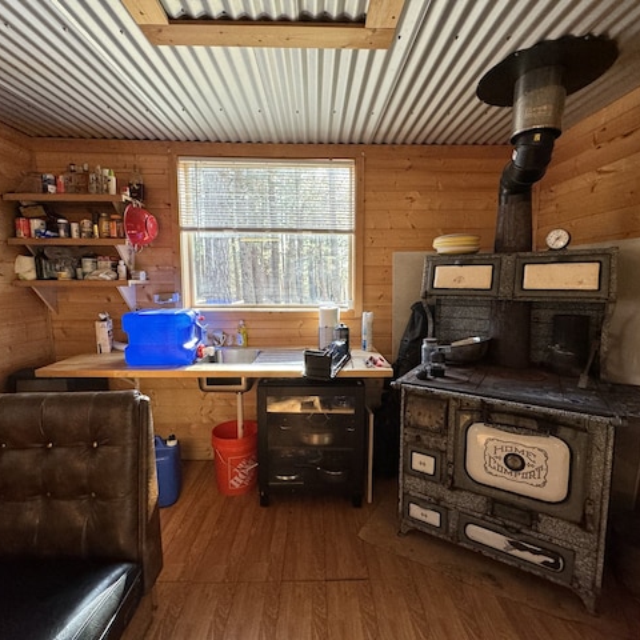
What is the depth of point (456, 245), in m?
2.074
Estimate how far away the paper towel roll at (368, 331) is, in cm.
244.7
